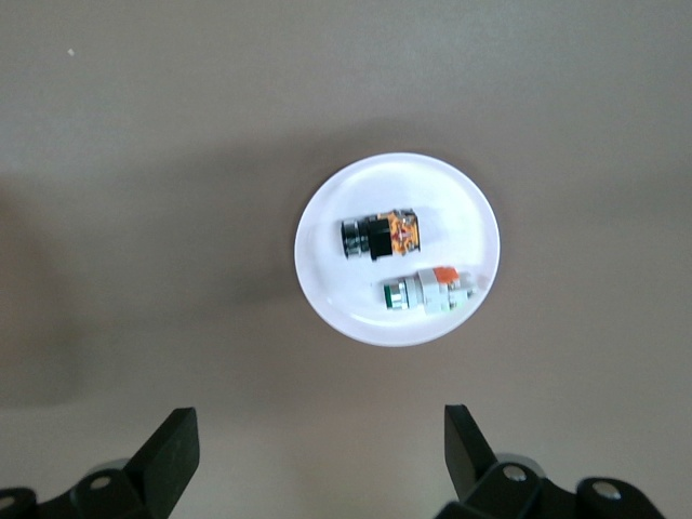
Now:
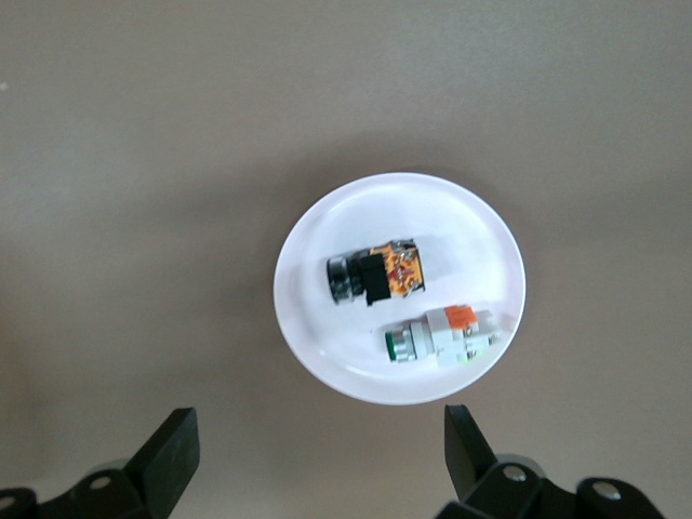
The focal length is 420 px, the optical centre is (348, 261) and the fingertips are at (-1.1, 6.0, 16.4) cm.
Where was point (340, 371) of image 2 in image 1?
[343, 316]
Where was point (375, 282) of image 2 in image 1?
[380, 242]
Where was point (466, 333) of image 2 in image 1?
[450, 287]
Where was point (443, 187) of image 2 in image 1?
[441, 168]
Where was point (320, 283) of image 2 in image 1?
[333, 241]
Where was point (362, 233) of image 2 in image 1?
[371, 201]
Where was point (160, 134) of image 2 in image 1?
[204, 105]
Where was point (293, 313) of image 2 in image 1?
[309, 264]
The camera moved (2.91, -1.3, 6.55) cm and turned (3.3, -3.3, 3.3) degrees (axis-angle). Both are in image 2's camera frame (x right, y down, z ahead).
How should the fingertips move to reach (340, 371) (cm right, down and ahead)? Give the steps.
Same point in image 1: (343, 316)
Lens distortion: small
Corrected for the turn = (343, 316) rotated by (-3.3, 3.3, -3.3) degrees = (371, 340)
Parallax in x = 371 - 340 = 31 px
Pixels from centre = 371 - 348 = 23 px
Depth = (focal length * move right - pixels from centre * move ahead) / parallax = (420 * 2.91 - 23 * 6.55) / 31 = (1222.2 - 150.65) / 31 = 1071.55 / 31 = 34.6 cm
Right of the camera = (x - centre x) * depth / focal length = (340 - 348) * 34.6 / 420 = -0.7 cm
Down from the camera = (y - centre y) * depth / focal length = (371 - 261) * 34.6 / 420 = 9.1 cm
From the fingertips = (right, down, depth) - fingertips = (-0.7, 9.1, 34.6) - (-1.1, 6.0, 16.4) = (0.4, 3.1, 18.2) cm
If I closed now, would that point be between the fingertips? no
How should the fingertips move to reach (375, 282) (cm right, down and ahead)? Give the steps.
Same point in image 1: (380, 242)
Lens distortion: small
Corrected for the turn = (380, 242) rotated by (-3.3, 3.3, -3.3) degrees = (404, 264)
Parallax in x = 404 - 375 = 29 px
Pixels from centre = 404 - 348 = 56 px
Depth = (focal length * move right - pixels from centre * move ahead) / parallax = (420 * 2.91 - 56 * 6.55) / 29 = (1222.2 - 366.8) / 29 = 855.4 / 29 = 29.5 cm
Right of the camera = (x - centre x) * depth / focal length = (375 - 348) * 29.5 / 420 = 1.9 cm
Down from the camera = (y - centre y) * depth / focal length = (282 - 261) * 29.5 / 420 = 1.5 cm
From the fingertips = (right, down, depth) - fingertips = (1.9, 1.5, 29.5) - (-1.1, 6.0, 16.4) = (3.0, -4.5, 13.1) cm
If I closed now, would that point be between the fingertips? no
